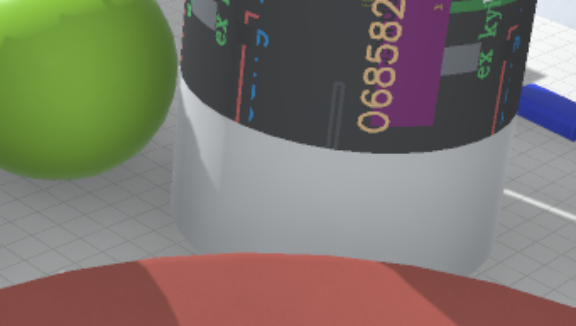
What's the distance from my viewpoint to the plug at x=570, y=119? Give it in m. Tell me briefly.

Somewhere near 0.44m.

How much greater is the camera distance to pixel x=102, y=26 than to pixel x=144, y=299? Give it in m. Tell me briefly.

Close to 0.06m.

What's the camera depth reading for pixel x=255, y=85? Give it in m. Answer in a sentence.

It's 0.33m away.

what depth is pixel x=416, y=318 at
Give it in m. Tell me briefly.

Maybe 0.31m.

